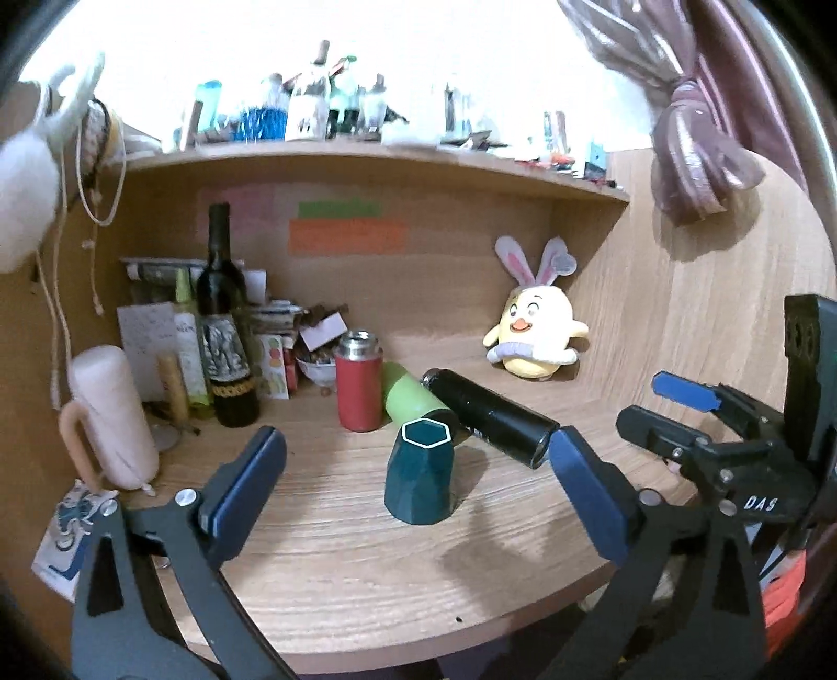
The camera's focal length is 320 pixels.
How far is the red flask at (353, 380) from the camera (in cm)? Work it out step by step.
Real size: about 5.7 cm
Edge pixels: (336, 381), (381, 380)
Size in pixels = sqrt((381 - 336)^2 + (381 - 380)^2) = 45 px
Depth = focal length * real size / size in pixels = 320 * 5.7 / 45 = 40.5 cm
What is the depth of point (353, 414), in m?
0.401
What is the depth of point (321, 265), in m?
0.537
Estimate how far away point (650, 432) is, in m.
0.123
